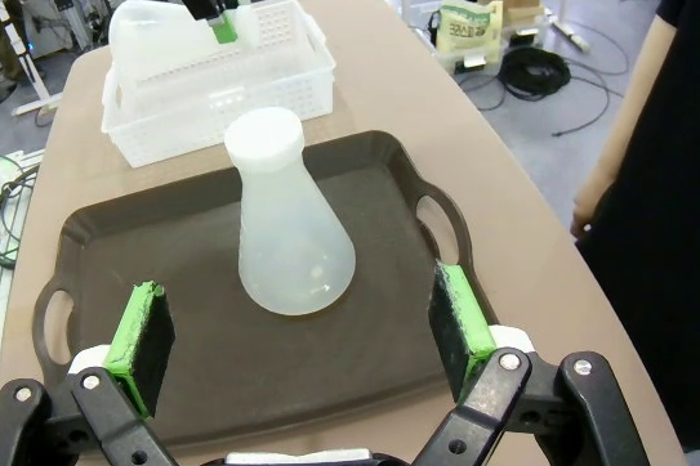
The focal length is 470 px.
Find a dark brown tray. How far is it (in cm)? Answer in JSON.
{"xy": [253, 370], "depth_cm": 36.7}
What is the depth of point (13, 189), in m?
0.79
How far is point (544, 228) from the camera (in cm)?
41.3
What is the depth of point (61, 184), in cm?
57.8
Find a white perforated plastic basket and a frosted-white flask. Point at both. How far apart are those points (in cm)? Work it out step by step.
White perforated plastic basket: pixel (183, 110), depth ≈ 51.8 cm
Frosted-white flask: pixel (295, 245), depth ≈ 34.2 cm
Gap in the image plane ≈ 17.9 cm
Depth gap = 51.8 − 34.2 = 17.6 cm
Distance = √(gap in the image plane² + depth gap²) = √(17.9² + 17.6²) = 25.1 cm
